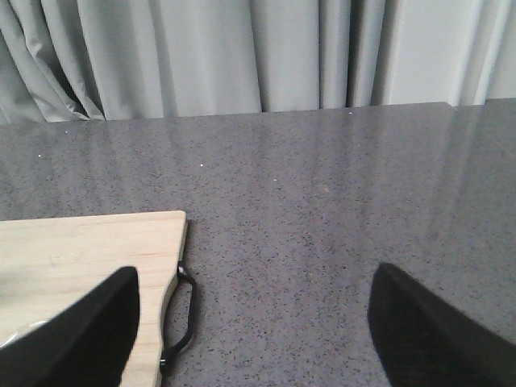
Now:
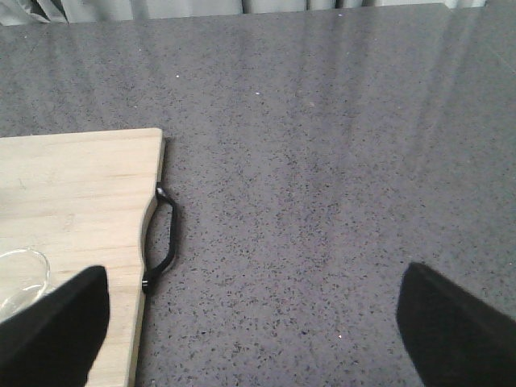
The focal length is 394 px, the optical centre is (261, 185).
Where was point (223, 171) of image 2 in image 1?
[242, 251]
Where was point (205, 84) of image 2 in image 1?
[227, 172]
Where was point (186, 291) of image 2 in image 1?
[203, 373]
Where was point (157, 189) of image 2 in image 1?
[178, 268]
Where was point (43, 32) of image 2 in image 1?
[82, 128]
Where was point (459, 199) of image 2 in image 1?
[477, 282]
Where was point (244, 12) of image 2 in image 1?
[263, 111]
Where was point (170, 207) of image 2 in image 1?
[190, 286]
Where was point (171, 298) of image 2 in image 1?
[187, 380]
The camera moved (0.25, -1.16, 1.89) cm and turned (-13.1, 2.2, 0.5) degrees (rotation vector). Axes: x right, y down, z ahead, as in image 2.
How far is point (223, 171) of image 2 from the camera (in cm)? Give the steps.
Same point in image 1: (242, 251)
Lens distortion: small
Corrected for the turn = (242, 251) rotated by (13.1, -2.2, -0.5) degrees = (227, 161)
Shift in y = 161 − 171 = -10 px
Pixels from centre = 161 − 185 = -24 px
Depth = (focal length × move down − pixels from centre × move ahead) / shift = (394 × (-1.16) − (-24) × 1.89) / (-10) = (-457.04 − (-45.36)) / (-10) = -411.68 / (-10) = 41.2 cm
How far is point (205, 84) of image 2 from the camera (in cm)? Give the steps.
Same point in image 1: (227, 172)
Lens distortion: small
Corrected for the turn = (227, 172) rotated by (13.1, -2.2, -0.5) degrees = (210, 80)
Shift in x = 210 − 205 = 5 px, too small to triangulate
Depth ≈ 53.9 cm
